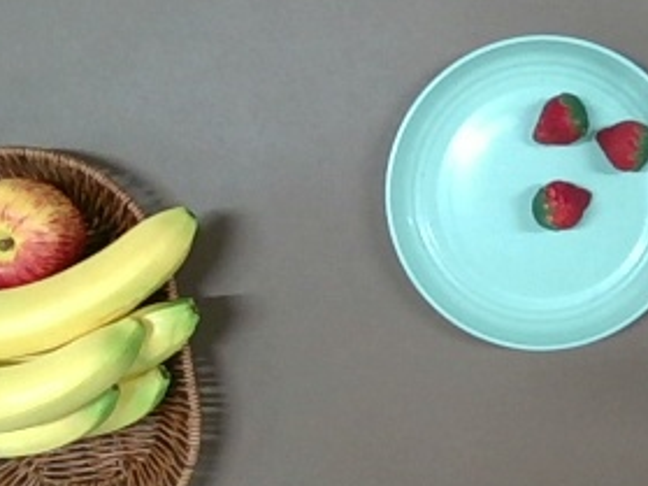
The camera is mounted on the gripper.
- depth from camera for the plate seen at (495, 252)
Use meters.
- 0.591 meters
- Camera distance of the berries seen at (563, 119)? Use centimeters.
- 54.4 centimeters
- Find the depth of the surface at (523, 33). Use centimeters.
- 57.6 centimeters
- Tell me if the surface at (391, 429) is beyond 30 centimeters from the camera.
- yep
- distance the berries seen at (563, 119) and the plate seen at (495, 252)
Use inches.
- 3.9 inches
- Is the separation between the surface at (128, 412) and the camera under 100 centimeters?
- yep
